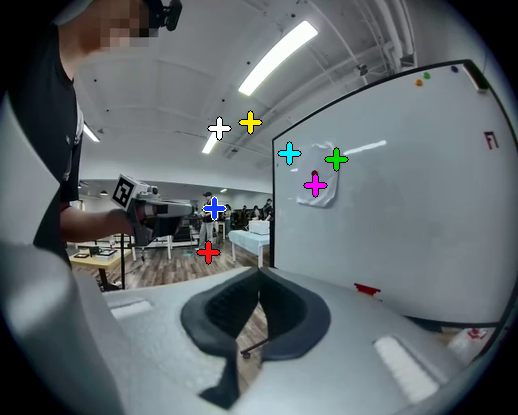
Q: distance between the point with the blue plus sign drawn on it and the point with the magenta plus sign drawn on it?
About 12.1 feet apart.

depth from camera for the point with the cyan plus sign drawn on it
2.3 feet.

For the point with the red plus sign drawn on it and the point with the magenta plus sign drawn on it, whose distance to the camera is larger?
It's the point with the red plus sign drawn on it.

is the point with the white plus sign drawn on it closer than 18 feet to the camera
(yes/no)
Yes

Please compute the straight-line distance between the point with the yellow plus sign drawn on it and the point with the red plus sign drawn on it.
Just about 12.9 feet.

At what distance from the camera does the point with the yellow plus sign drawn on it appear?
I'd estimate 9.8 feet.

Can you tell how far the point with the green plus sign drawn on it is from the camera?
It's 1.5 feet away.

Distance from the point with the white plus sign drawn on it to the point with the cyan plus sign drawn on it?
Around 7.2 feet.

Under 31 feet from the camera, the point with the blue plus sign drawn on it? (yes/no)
Yes

